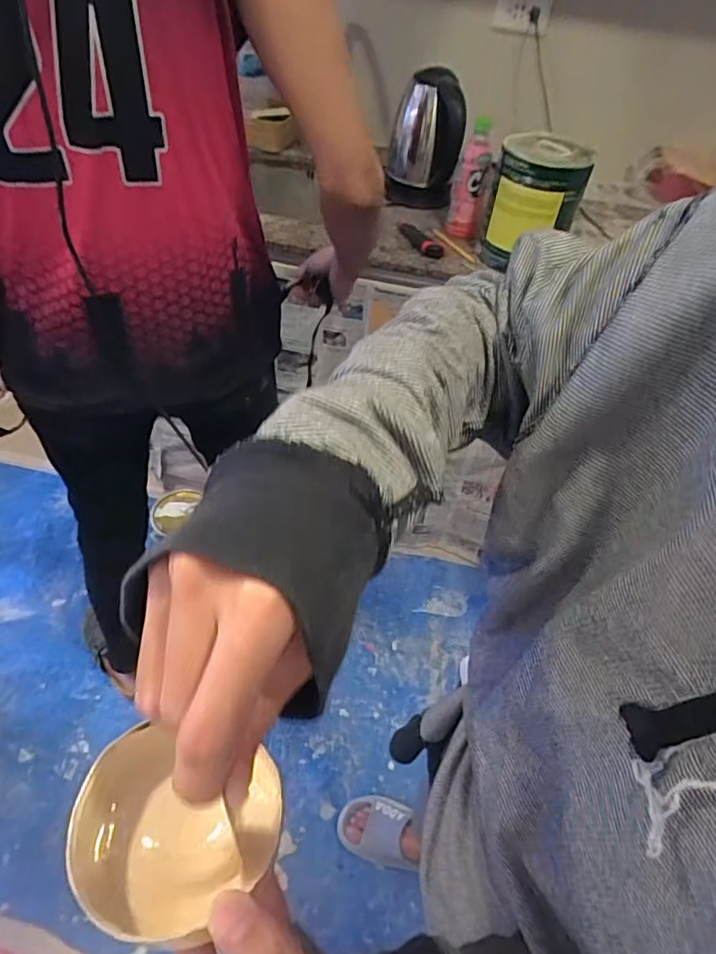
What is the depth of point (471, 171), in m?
1.08
